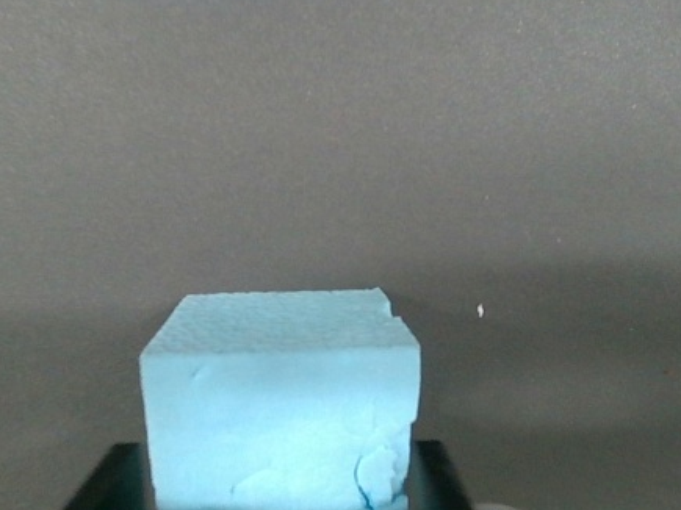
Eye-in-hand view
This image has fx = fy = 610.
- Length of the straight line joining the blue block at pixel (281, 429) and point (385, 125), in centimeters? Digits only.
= 9.1
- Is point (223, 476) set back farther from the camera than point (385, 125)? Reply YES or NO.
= NO.
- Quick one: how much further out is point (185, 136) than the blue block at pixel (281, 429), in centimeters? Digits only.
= 3.9
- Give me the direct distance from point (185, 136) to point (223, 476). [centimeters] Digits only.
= 9.3
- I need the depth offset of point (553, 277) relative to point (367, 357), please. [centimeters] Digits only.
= 5.2
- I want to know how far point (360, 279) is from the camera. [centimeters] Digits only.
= 18.2
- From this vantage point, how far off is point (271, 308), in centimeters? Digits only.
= 16.3
